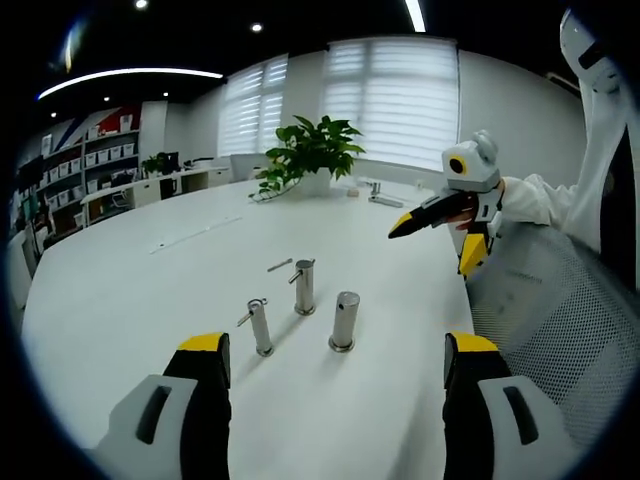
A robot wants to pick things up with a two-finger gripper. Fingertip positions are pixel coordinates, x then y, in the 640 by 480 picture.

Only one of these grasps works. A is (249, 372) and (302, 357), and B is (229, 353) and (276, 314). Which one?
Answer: B

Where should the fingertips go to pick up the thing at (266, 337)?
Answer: [[242, 327], [271, 337]]

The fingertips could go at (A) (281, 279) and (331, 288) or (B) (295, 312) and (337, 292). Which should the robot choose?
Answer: A

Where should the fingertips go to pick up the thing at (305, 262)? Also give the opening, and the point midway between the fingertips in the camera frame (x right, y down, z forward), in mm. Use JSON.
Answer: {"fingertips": [[285, 288], [322, 283]], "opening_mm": 43, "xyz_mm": [-34, 48, 238]}

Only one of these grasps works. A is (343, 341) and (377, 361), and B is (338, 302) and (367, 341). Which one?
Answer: B

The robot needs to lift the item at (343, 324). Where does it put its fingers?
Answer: [[330, 313], [359, 330]]

